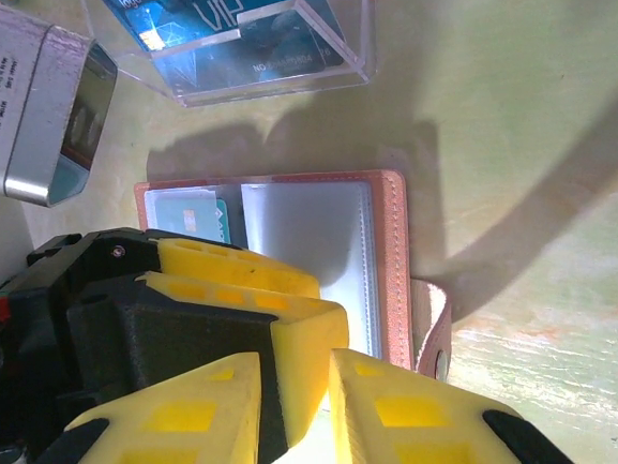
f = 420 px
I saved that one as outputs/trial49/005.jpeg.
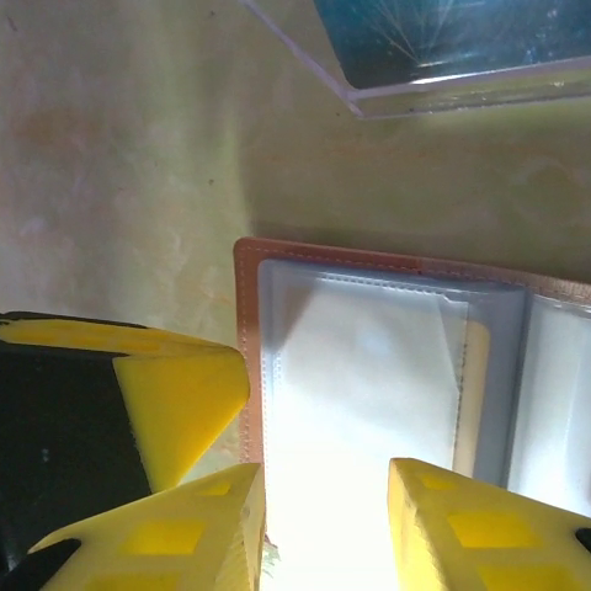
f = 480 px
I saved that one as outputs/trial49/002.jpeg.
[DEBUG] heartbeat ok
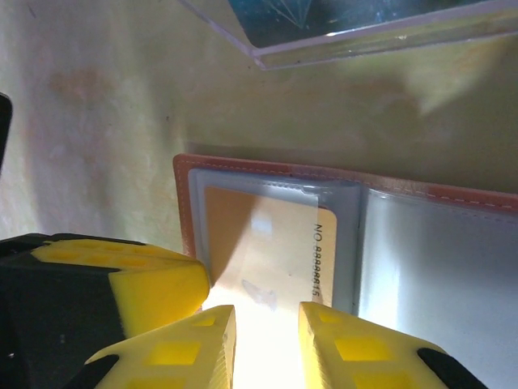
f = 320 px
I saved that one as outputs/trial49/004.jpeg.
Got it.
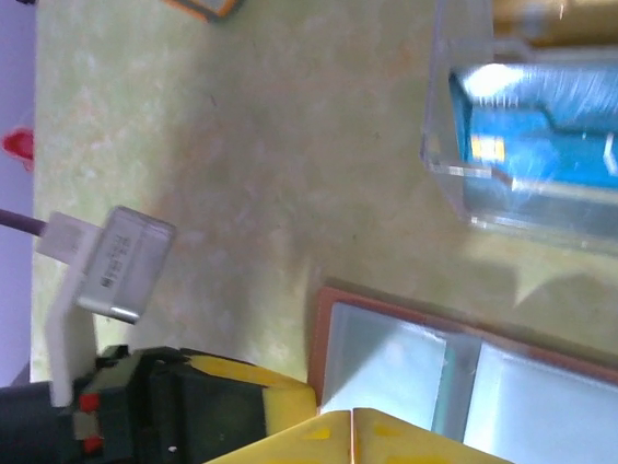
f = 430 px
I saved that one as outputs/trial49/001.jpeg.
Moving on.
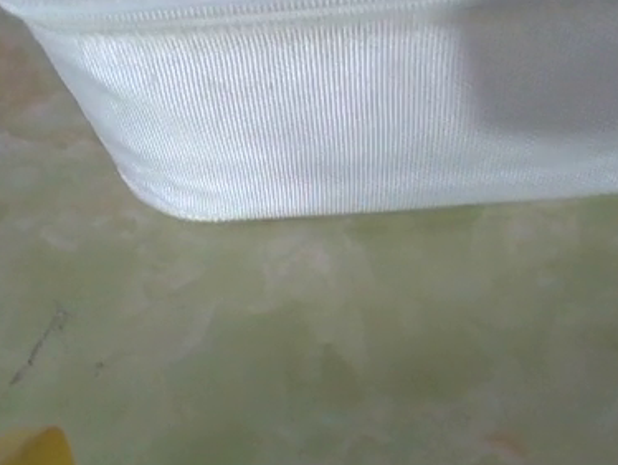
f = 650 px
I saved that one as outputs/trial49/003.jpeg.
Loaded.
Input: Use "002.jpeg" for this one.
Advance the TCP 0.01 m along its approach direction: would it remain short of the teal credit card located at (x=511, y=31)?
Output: yes
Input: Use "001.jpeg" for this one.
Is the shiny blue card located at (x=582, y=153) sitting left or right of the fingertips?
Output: right
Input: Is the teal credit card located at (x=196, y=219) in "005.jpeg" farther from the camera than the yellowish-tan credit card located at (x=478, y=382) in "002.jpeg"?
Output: yes
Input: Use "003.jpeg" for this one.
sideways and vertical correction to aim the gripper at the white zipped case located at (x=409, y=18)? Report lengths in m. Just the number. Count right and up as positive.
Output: 0.006, 0.045
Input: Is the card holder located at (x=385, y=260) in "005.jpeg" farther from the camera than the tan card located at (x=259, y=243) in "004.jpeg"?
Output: yes
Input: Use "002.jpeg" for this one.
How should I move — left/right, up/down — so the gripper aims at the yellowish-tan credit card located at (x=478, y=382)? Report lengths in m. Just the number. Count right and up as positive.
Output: 0.032, 0.014
